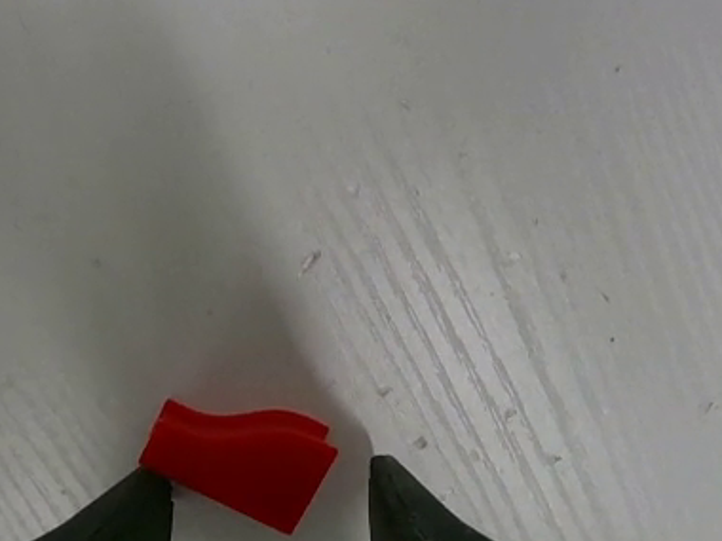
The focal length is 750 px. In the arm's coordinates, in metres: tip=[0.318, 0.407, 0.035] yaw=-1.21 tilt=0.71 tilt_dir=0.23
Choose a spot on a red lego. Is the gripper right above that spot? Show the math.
Red lego: at (242, 460)
Spot straight below the gripper: (270, 474)
Error right in the image ≈ -0.005 m
Error up in the image ≈ 0.005 m
Image right, in the arm's axes = (cos(yaw), sin(yaw)) = (cos(-1.21), sin(-1.21)) = (0.353, -0.936)
Image up, in the arm's axes = (-sin(yaw), cos(yaw)) = (0.936, 0.353)
Move = error right × image right + error up × image up = -0.005 × (0.353, -0.936) + 0.005 × (0.936, 0.353) = (0.003, 0.006) m
Target = tip + move = (0.318, 0.407) + (0.003, 0.006) = (0.321, 0.413) m
Distance to move = √(0.003² + 0.006²) = 0.007 m
Lined up (within 0.02 m)? 0.007 < 0.02, so yes
